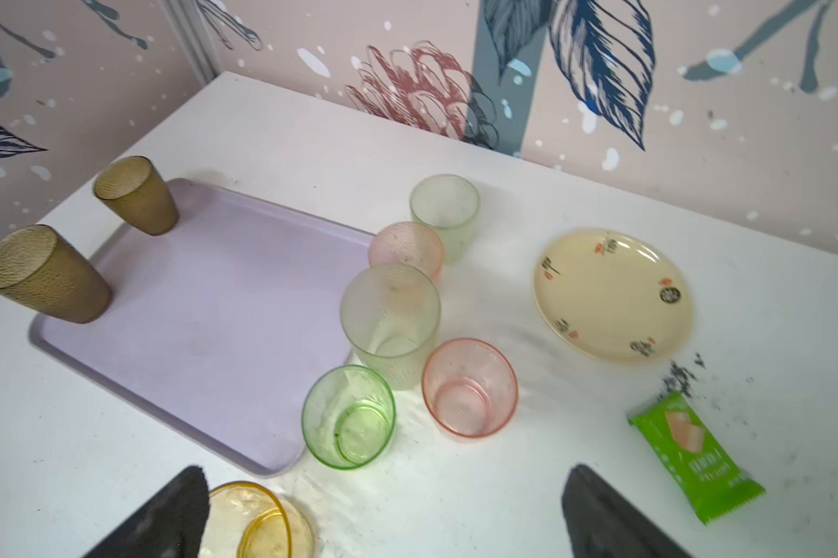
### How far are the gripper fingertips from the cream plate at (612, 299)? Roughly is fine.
0.38 m.

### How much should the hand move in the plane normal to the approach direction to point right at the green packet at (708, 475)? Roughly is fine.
0.26 m to the right; 0.17 m down.

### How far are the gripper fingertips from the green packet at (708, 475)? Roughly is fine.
0.33 m.

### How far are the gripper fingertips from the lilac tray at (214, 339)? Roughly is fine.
0.37 m.

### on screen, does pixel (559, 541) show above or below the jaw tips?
Below.

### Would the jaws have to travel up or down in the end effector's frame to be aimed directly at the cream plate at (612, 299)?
Down.

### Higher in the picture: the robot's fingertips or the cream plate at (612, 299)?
The cream plate at (612, 299).

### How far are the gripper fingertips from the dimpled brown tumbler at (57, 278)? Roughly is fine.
0.44 m.

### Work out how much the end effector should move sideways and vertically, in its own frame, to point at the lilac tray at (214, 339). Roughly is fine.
0.19 m to the left; 0.16 m down.

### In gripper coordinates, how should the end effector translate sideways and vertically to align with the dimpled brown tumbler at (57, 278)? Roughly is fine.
0.34 m to the left; 0.08 m down.

